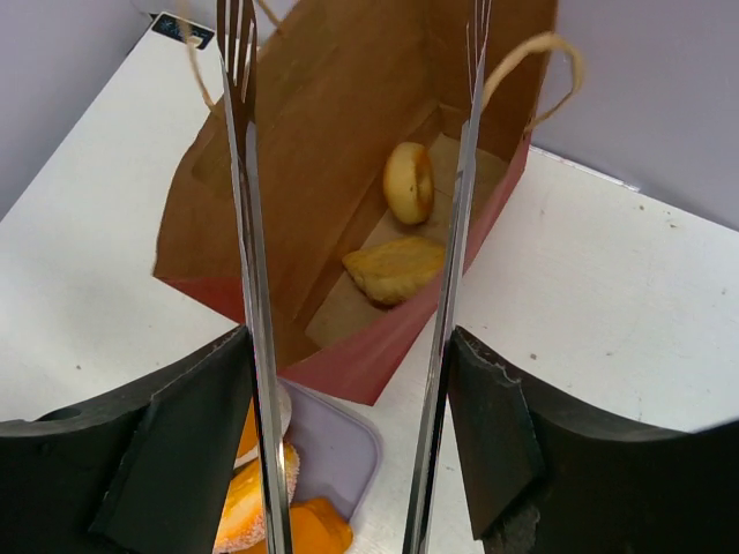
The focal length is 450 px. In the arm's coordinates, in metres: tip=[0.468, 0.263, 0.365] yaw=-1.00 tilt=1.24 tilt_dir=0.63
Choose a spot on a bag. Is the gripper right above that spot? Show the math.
Bag: pixel (323, 115)
Going straight down, the gripper lands at: (419, 410)
Gap right in the picture ≈ -0.055 m
Gap up in the picture ≈ 0.207 m
Picture right, in the arm's axes = (cos(yaw), sin(yaw)) = (cos(-1.00), sin(-1.00)) = (0.540, -0.841)
Picture up, in the arm's axes = (-sin(yaw), cos(yaw)) = (0.841, 0.540)
Move = gap right * picture right + gap up * picture up = -0.055 * (0.540, -0.841) + 0.207 * (0.841, 0.540) = (0.144, 0.158) m
New position = tip + move = (0.468, 0.263) + (0.144, 0.158) = (0.612, 0.421) m
Distance to move = sqrt(0.144^2 + 0.158^2) = 0.214 m
Lined up (within 0.02 m)? 0.214 >= 0.02, so no
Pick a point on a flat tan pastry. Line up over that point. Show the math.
Flat tan pastry: pixel (395, 268)
Going straight down, the gripper lands at: (419, 410)
Gap right in the picture ≈ -0.016 m
Gap up in the picture ≈ 0.135 m
Picture right, in the arm's axes = (cos(yaw), sin(yaw)) = (cos(-1.00), sin(-1.00)) = (0.540, -0.841)
Picture up, in the arm's axes = (-sin(yaw), cos(yaw)) = (0.841, 0.540)
Move = gap right * picture right + gap up * picture up = -0.016 * (0.540, -0.841) + 0.135 * (0.841, 0.540) = (0.105, 0.086) m
New position = tip + move = (0.468, 0.263) + (0.105, 0.086) = (0.573, 0.349) m
Distance to move = sqrt(0.105^2 + 0.086^2) = 0.136 m
Already lined up (within 0.02 m)? 0.136 >= 0.02, so no
